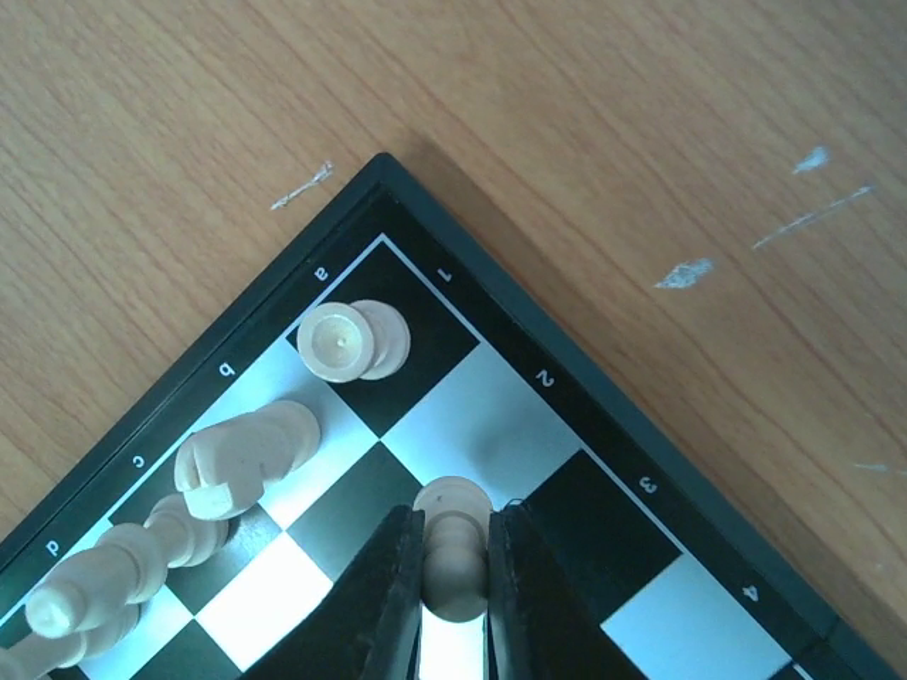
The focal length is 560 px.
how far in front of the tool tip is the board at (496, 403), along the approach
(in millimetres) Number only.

32

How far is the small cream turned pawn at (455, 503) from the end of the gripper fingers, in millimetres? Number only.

5

